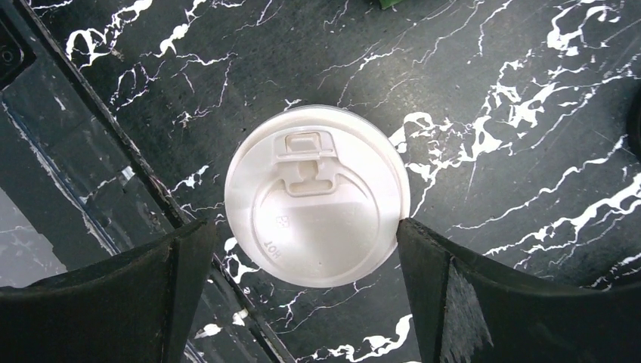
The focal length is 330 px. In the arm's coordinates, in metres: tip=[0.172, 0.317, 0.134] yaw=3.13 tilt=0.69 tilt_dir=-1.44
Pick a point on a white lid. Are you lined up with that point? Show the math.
White lid: pixel (317, 183)
Going straight down, the gripper lands at: (304, 222)
Offset right in the picture ≈ 0.007 m
Offset up in the picture ≈ 0.019 m
Picture right, in the arm's axes = (cos(yaw), sin(yaw)) = (cos(3.13), sin(3.13)) = (-1.000, 0.012)
Picture up, in the arm's axes = (-sin(yaw), cos(yaw)) = (-0.012, -1.000)
Move = offset right × picture right + offset up × picture up = 0.007 × (-1.000, 0.012) + 0.019 × (-0.012, -1.000) = (-0.007, -0.019) m
Target = tip + move = (0.172, 0.317) + (-0.007, -0.019) = (0.165, 0.298) m
Length of the move = √((-0.007)² + (-0.019)²) = 0.02025 m
Lined up (within 0.02 m)? 0.02025 ≥ 0.02, so no
